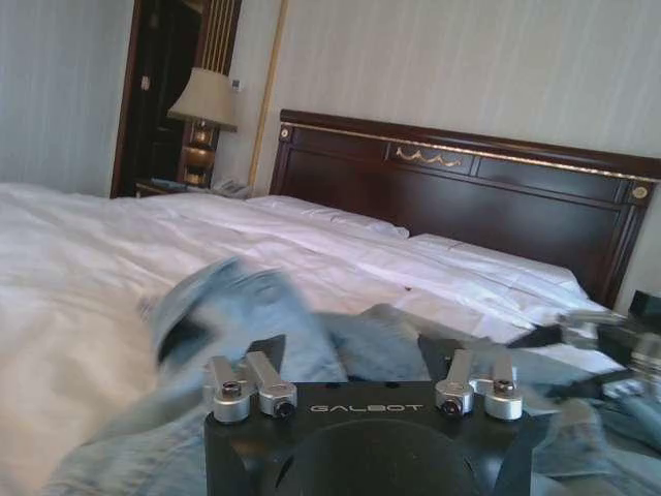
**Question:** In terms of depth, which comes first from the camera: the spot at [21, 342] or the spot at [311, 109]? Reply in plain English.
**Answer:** The spot at [21, 342] is nearer the lens.

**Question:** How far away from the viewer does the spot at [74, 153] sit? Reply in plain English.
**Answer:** 3.20 m.

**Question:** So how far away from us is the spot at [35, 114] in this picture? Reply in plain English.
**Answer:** 2.91 m from the camera.

